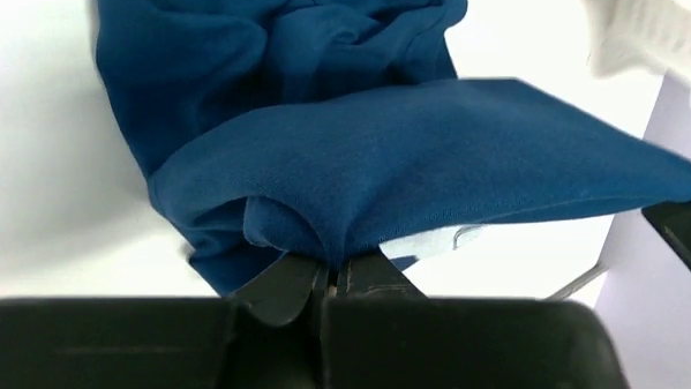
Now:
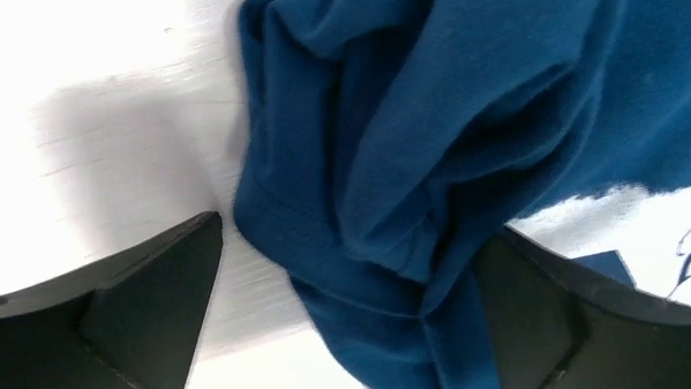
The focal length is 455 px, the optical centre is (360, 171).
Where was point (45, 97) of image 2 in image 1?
out of view
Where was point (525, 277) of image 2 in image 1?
on the gripper
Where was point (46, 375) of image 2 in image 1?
on the gripper
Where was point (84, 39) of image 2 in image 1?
out of view
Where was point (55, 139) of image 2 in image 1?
out of view
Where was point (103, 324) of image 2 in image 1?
on the gripper
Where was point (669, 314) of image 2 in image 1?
on the gripper
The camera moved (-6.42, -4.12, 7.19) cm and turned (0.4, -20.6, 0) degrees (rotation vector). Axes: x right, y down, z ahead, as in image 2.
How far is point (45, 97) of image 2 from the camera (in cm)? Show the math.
In image 1: out of view, so can't triangulate
Depth ≈ 11.9 cm
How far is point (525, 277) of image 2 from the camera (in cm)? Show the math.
In image 1: it moves with the camera, so can't triangulate
Depth ≈ 9.8 cm
